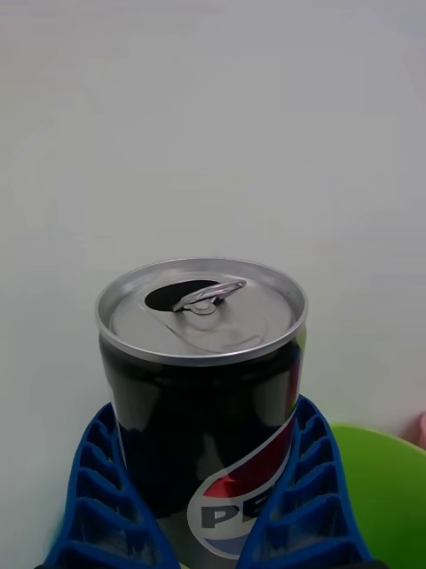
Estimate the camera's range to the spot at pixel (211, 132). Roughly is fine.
10 in
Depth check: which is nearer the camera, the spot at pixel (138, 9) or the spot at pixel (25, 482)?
the spot at pixel (138, 9)
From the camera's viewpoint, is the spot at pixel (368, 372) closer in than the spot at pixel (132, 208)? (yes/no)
no
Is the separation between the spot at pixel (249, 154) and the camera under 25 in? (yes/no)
yes
